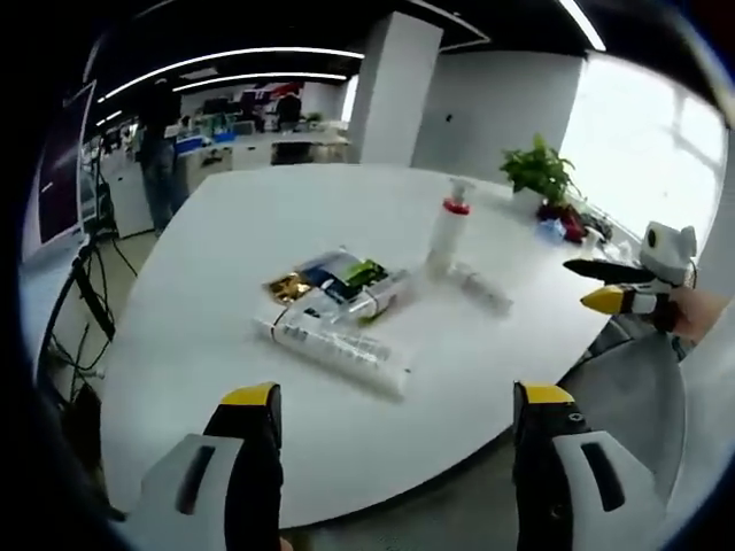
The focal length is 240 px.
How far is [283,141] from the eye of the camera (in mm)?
1851

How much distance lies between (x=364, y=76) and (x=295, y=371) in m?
3.092

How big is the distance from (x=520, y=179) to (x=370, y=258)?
0.826 meters

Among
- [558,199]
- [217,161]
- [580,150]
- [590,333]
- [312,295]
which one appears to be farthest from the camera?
[217,161]

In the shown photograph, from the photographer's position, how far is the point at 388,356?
0.820 feet

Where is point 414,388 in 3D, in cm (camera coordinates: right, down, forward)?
(2.5, 11.3, 24.3)

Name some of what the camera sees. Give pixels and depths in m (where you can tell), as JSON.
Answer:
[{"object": "potted plant", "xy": [536, 177], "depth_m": 0.794}, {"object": "white pillar", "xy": [391, 86], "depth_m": 2.026}, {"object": "long white tube", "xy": [333, 350], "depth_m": 0.239}, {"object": "white table", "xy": [230, 287], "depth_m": 0.307}, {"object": "standing person", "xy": [155, 149]}, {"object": "red collar", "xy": [456, 207], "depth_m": 0.351}]

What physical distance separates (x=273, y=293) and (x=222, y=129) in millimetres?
5451

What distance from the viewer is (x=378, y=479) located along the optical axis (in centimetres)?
16.0

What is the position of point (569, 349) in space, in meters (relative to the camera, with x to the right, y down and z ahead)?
(0.301, 0.112, 0.320)

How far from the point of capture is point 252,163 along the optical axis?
1753 mm

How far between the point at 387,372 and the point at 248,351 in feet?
0.524

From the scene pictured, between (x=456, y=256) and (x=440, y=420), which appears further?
(x=456, y=256)

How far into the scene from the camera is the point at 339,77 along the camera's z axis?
403.5 cm

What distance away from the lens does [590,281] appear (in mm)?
557

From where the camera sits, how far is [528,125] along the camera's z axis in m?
1.846

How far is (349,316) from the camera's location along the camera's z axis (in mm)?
293

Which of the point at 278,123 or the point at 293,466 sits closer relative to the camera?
the point at 293,466
